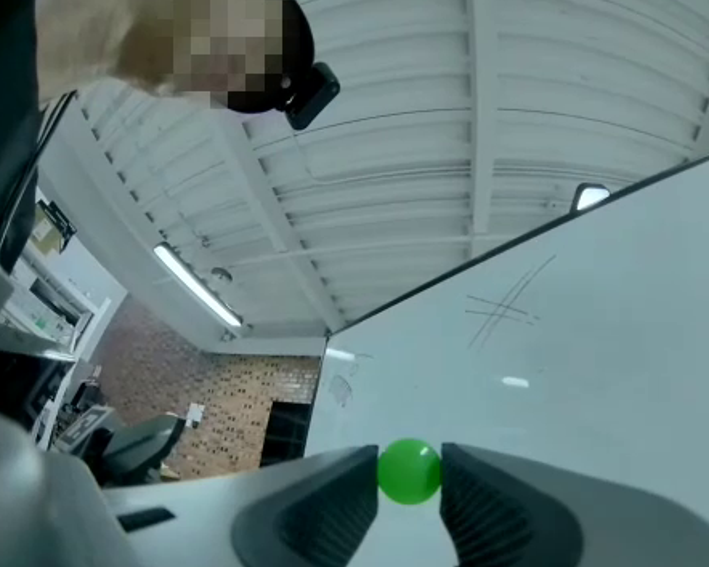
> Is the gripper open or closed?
The gripper is closed around a green ball.
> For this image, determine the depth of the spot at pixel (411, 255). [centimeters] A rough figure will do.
~198 centimetres
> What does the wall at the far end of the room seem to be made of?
Brick
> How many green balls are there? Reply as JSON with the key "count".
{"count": 1}
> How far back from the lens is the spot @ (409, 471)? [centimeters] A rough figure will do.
~9 centimetres
